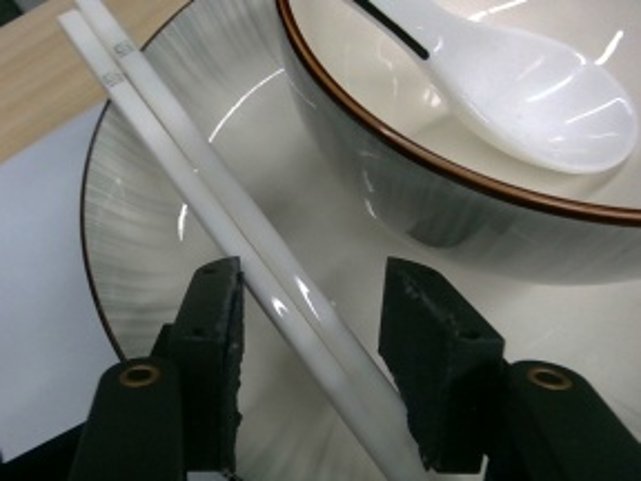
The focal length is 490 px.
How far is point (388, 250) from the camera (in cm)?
14.4
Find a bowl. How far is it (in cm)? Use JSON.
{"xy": [533, 223], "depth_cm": 7.2}
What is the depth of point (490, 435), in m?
0.070
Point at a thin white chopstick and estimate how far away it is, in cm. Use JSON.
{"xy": [368, 404], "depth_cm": 8.9}
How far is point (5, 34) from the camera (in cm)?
22.2
